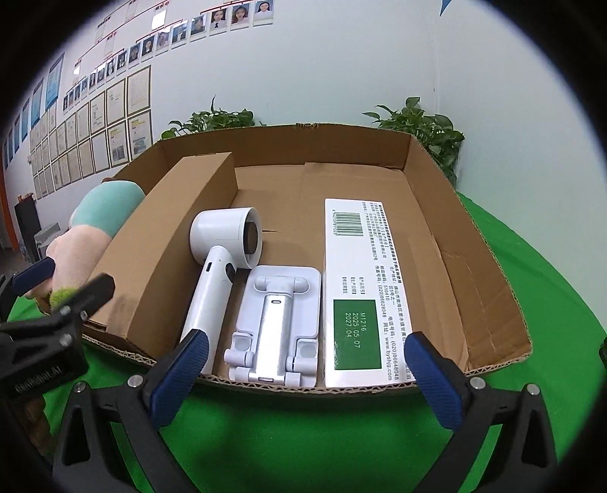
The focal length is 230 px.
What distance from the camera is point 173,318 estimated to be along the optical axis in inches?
6.53

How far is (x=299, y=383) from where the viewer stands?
139mm

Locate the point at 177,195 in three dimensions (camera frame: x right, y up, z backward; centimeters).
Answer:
(-13.6, 7.1, -21.2)

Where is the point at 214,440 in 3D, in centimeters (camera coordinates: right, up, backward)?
(-6.2, -12.2, -11.4)

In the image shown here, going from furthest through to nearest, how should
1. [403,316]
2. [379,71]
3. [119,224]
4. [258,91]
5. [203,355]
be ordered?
[258,91]
[379,71]
[119,224]
[403,316]
[203,355]

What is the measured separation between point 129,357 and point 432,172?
35.5cm

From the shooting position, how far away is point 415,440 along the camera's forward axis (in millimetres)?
111

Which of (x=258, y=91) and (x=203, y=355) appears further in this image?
(x=258, y=91)

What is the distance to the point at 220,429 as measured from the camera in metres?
0.122

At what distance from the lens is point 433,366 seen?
2.97 inches

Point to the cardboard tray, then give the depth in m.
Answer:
(493, 288), 0.140 m

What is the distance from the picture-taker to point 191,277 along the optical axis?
0.197m

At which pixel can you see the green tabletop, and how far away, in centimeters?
(303,435), 12.1 centimeters

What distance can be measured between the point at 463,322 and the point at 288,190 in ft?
0.900

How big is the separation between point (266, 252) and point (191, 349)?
0.160m

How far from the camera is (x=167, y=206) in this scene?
0.199 m

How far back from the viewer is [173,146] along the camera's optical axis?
346 millimetres

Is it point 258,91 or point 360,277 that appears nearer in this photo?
point 360,277

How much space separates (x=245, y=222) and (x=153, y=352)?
0.131 meters
